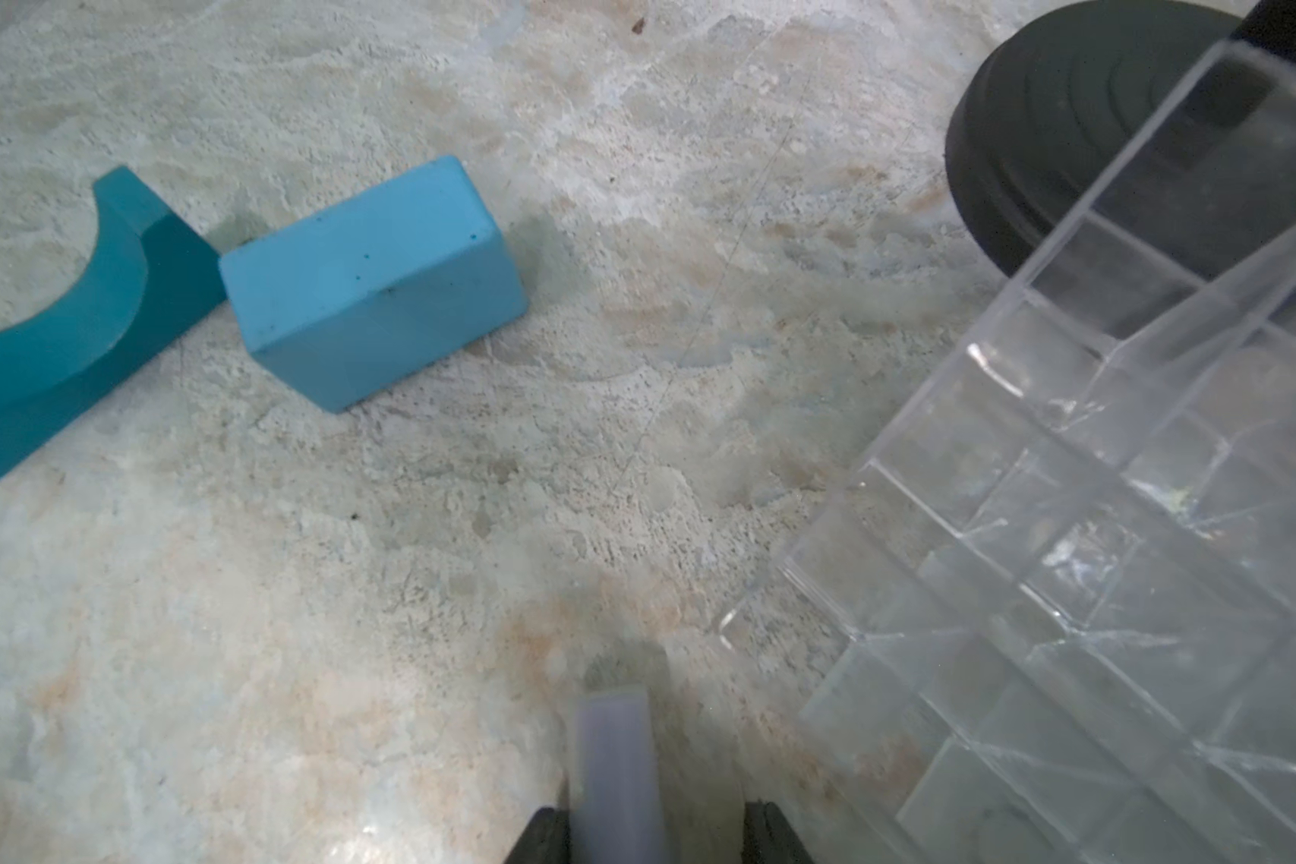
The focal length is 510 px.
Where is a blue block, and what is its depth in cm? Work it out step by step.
Pixel: (369, 289)
Edges: (247, 348), (500, 234)
Apparent size = √((500 − 247)² + (348 − 234)²) = 277 px
True size ≈ 5.2 cm
Depth = focal length × true size / apparent size = 510 × 5.2 / 277 = 9.6 cm
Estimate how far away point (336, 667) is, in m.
0.104
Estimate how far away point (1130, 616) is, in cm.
10.1
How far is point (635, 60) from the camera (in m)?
0.148
